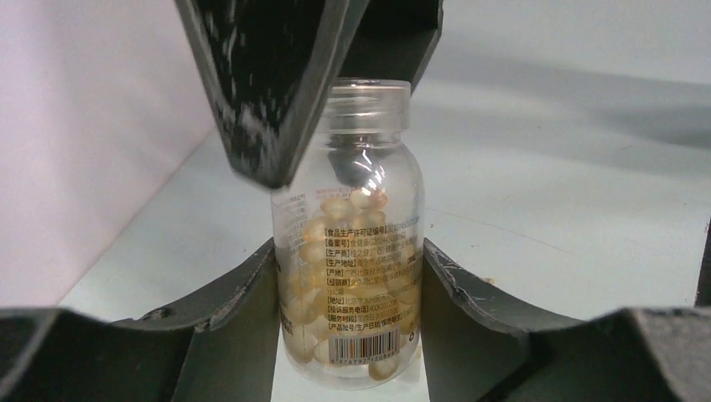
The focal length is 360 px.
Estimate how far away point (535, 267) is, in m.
0.36
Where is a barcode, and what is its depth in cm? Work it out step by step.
Position in the image: (354, 351)
Opposite edges: (329, 352), (399, 343)
Size in the image = √((399 − 329)² + (352 − 343)²) = 71 px
Actual size ≈ 2.2 cm
Depth = focal length × actual size / size in the image = 360 × 2.2 / 71 = 11.2 cm
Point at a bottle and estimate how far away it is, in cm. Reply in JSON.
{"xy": [346, 213], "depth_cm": 10.1}
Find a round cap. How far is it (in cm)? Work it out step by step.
Position in the image: (366, 108)
Opposite edges: (363, 132), (364, 79)
Size in the image = √((364 − 363)² + (132 − 79)²) = 53 px
Actual size ≈ 1.4 cm
Depth = focal length × actual size / size in the image = 360 × 1.4 / 53 = 9.5 cm
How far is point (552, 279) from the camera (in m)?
0.35
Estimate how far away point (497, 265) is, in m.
0.37
